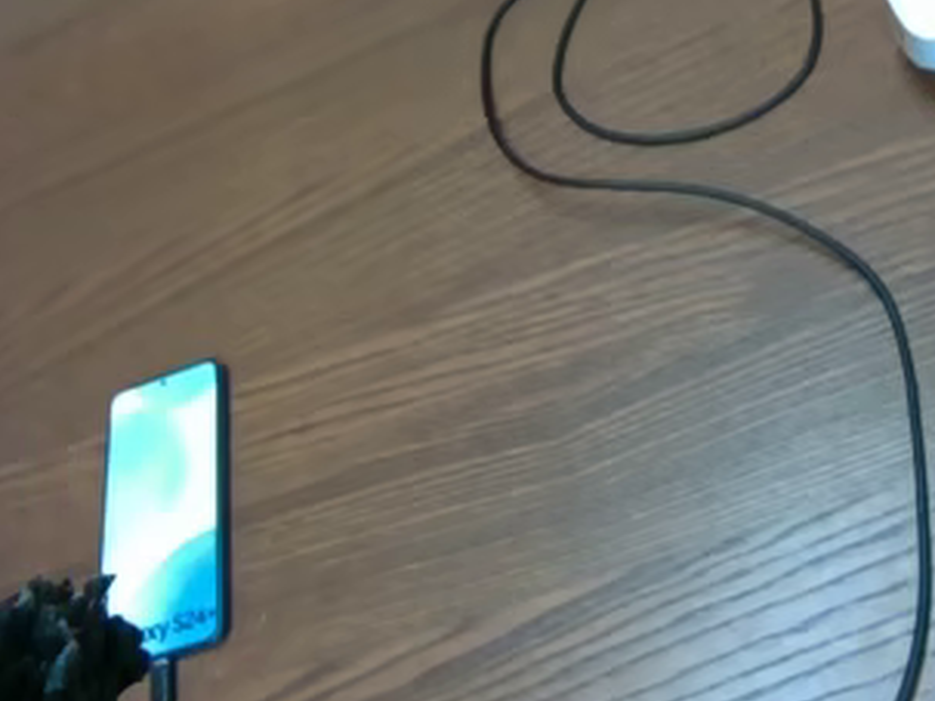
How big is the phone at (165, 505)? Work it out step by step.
Physical size ≈ 15.5 cm
Edge pixels: (165, 375), (165, 656)
Size in the image = 656 − 375 = 281 px
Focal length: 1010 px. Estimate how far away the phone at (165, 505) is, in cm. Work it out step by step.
Depth = focal length × physical size ÷ size in the image = 1010 × 15.5 ÷ 281 = 55.7 cm
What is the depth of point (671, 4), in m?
0.59
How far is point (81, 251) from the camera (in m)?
0.66
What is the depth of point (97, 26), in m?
0.77
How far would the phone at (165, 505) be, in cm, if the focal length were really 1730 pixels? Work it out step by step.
Depth = focal length × physical size ÷ size in the image = 1730 × 15.5 ÷ 281 = 95.4 cm
